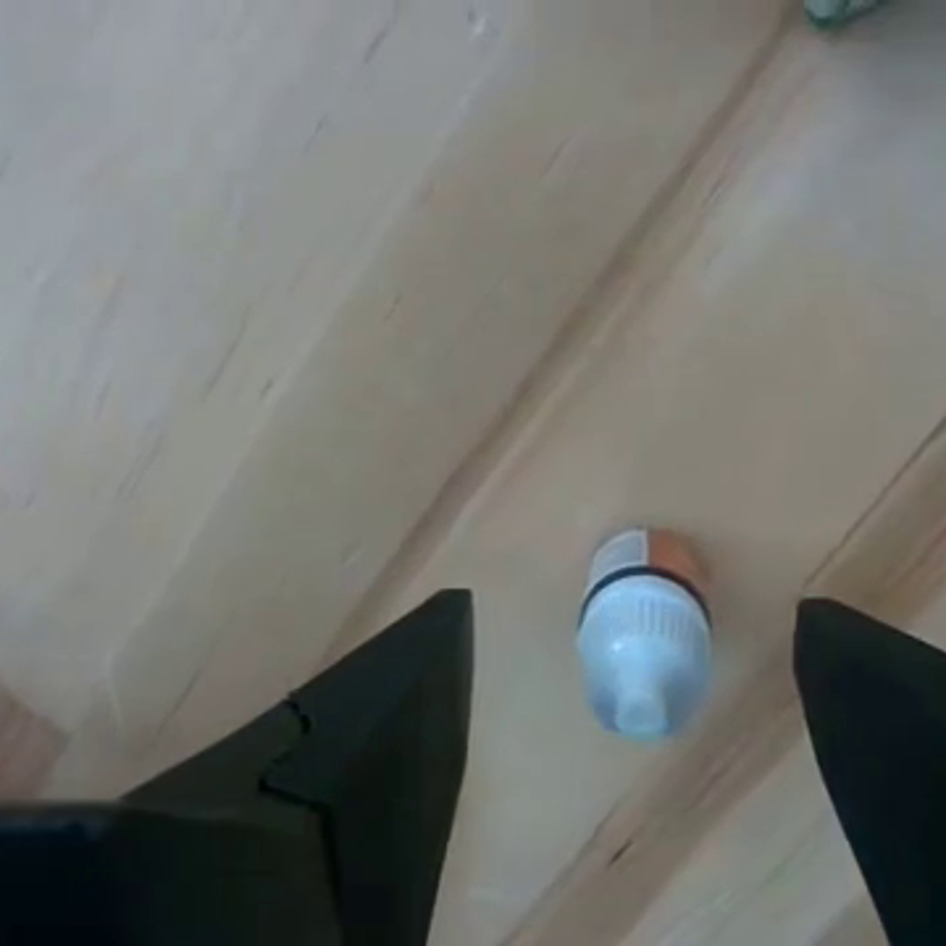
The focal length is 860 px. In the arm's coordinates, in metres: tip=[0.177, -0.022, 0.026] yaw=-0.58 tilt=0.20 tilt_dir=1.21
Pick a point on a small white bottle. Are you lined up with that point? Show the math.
Small white bottle: pixel (642, 631)
Spot straight below the gripper: (637, 623)
Gap right in the picture ≈ 0.001 m
Gap up in the picture ≈ -0.002 m
Picture right, in the arm's axes = (cos(yaw), sin(yaw)) = (cos(-0.58), sin(-0.58)) = (0.836, -0.548)
Picture up, in the arm's axes = (-sin(yaw), cos(yaw)) = (0.548, 0.836)
Move = gap right * picture right + gap up * picture up = 0.001 * (0.836, -0.548) + (-0.002) * (0.548, 0.836) = (0.000, -0.002) m
New position = tip + move = (0.177, -0.022) + (0.000, -0.002) = (0.177, -0.024) m
Distance to move = sqrt(0.000^2 + (-0.002)^2) = 0.002 m
Lined up (within 0.02 m)? 0.002 < 0.02, so yes
